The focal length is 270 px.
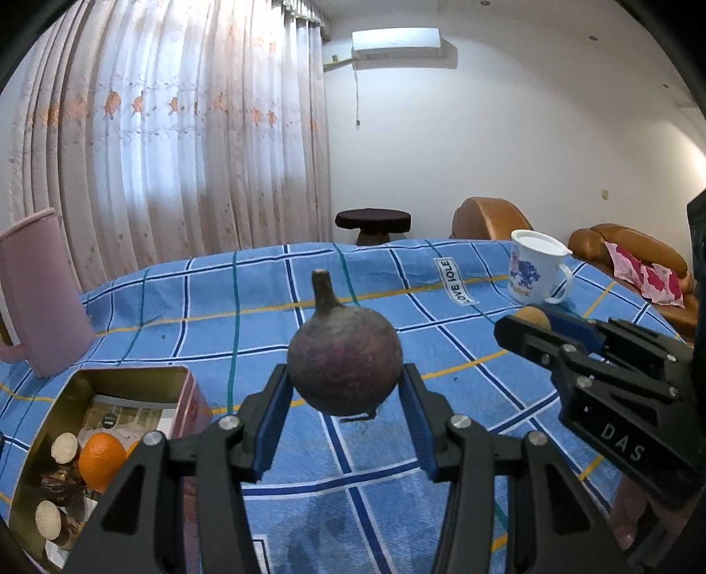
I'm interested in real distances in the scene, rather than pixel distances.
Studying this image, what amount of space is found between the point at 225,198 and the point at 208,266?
3.479 feet

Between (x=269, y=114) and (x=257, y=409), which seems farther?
(x=269, y=114)

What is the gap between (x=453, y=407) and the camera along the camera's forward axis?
196 mm

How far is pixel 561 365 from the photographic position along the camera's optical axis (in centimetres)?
8.3

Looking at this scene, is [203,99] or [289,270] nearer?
[289,270]

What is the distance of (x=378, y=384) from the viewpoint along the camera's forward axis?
0.313ft

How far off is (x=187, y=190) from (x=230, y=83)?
2.212 feet

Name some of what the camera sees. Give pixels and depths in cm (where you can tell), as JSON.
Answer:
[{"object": "dark purple mangosteen", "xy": [347, 368], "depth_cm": 9.1}, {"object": "open gold-lined tin", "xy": [132, 377], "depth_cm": 17.4}, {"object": "bench", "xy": [441, 485]}]

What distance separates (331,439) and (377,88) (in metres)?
2.71

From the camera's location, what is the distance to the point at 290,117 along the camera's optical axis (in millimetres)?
1654

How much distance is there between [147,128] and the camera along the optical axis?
0.72 meters

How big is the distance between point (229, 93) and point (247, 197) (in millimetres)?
641

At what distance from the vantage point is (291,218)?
6.400 ft

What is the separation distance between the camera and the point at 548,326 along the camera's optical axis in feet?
0.40

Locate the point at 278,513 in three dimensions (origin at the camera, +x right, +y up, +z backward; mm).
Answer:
(-40, -127, -123)

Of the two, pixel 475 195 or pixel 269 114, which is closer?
pixel 269 114

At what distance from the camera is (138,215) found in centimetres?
81.3

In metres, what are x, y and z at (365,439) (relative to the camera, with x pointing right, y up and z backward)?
(0.014, -0.099, -0.176)
